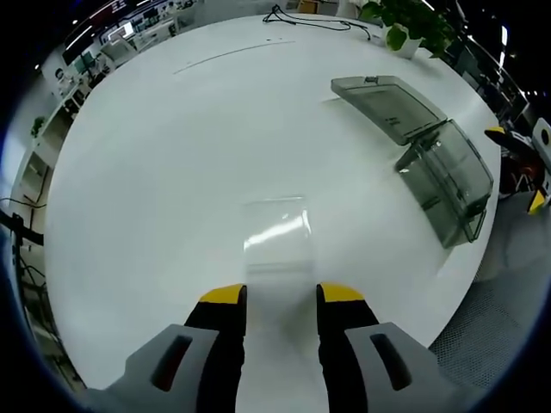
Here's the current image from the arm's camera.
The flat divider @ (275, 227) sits 14.1 cm from the camera.
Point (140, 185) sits 15.3 cm from the camera.
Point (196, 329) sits 6.0 cm from the camera.
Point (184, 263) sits 12.7 cm from the camera.
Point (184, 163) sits 16.3 cm from the camera.
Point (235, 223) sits 14.1 cm from the camera.
